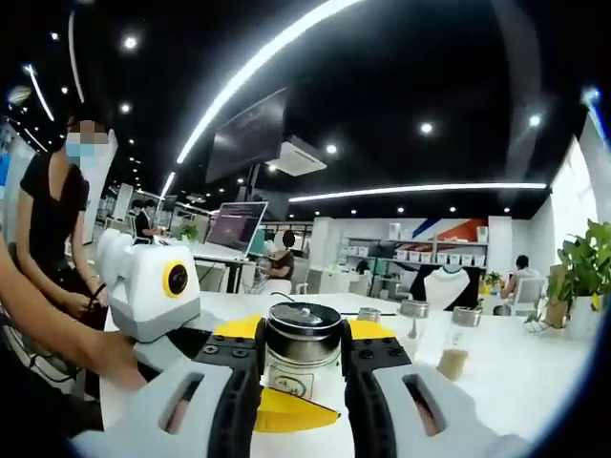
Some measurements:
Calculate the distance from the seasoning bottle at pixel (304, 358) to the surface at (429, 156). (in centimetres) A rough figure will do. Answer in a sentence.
Between the seasoning bottle at pixel (304, 358) and the surface at (429, 156), the distance is 371 centimetres.
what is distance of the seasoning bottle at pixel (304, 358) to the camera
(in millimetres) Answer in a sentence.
The estimated depth of the seasoning bottle at pixel (304, 358) from the camera is 88 millimetres.
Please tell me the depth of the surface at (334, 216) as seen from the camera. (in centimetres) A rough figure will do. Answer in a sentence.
Along the camera's viewing axis, the surface at (334, 216) is 601 centimetres out.
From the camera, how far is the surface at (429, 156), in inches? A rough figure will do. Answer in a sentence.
The camera is separated from the surface at (429, 156) by 110 inches.
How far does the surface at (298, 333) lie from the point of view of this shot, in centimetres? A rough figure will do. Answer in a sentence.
Seen from the camera, the surface at (298, 333) lies at a depth of 9 centimetres.
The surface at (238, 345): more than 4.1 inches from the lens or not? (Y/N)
N
